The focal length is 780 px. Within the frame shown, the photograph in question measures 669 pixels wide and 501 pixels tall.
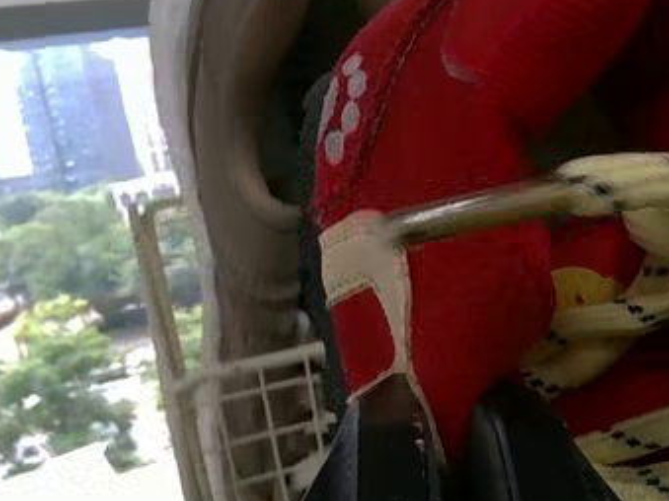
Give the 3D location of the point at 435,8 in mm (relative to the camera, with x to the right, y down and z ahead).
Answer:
(12, -29, 97)

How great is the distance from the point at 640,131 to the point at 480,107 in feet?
0.09

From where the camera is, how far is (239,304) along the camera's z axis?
20.2cm

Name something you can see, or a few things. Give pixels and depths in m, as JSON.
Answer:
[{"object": "red shoe", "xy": [598, 22], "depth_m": 0.084}]

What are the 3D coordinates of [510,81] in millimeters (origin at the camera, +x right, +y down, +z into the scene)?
(19, -18, 86)

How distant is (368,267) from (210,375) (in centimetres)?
12.2

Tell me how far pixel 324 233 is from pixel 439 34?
2.8cm

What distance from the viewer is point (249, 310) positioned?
202 mm

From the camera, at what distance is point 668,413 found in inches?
3.45

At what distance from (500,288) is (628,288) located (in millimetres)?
22

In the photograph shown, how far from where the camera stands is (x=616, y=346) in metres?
0.10

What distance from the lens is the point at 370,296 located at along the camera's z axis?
9.0 cm

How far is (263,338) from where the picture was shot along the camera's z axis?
0.669 feet

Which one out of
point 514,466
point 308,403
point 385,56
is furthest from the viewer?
point 308,403

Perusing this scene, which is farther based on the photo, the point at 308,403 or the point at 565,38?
the point at 308,403

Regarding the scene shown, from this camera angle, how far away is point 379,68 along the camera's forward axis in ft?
0.33

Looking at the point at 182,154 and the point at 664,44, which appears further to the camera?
the point at 182,154

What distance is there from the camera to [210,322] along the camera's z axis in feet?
0.69
